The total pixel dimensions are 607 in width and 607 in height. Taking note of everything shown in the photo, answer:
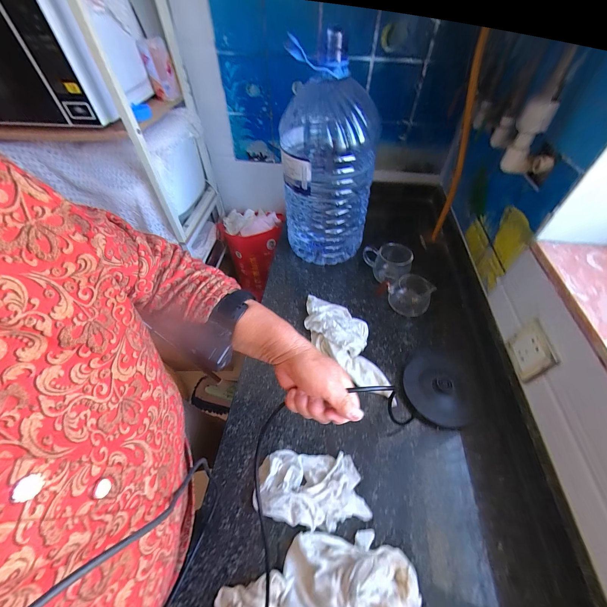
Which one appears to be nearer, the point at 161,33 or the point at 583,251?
the point at 583,251

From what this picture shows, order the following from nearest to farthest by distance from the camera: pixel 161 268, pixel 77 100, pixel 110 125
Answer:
pixel 161 268 → pixel 77 100 → pixel 110 125

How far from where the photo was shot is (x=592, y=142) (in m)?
0.395

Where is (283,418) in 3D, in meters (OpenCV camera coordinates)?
(-0.037, 0.221, 0.516)

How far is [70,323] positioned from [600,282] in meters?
0.673

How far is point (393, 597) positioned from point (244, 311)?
16.26 inches

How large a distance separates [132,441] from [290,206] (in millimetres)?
598

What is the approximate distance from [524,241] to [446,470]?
451 millimetres

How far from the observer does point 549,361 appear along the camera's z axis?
1.404 ft

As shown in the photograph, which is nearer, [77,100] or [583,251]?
[583,251]

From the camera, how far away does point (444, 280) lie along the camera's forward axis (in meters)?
0.752

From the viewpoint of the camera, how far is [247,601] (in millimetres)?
349

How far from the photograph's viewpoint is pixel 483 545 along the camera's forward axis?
39.6 cm

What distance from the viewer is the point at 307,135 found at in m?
0.652

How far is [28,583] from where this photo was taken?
0.141m

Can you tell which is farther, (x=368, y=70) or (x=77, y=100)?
(x=368, y=70)

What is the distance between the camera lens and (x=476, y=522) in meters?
0.413

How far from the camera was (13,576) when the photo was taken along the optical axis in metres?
0.128

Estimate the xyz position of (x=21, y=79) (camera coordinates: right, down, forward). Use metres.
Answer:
(-0.550, -0.436, 0.523)

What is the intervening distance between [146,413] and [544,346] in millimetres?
579

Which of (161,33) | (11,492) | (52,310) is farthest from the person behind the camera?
(161,33)

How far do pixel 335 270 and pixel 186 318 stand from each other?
20.33 inches

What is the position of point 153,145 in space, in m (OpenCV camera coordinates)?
(-0.380, -0.400, 0.679)
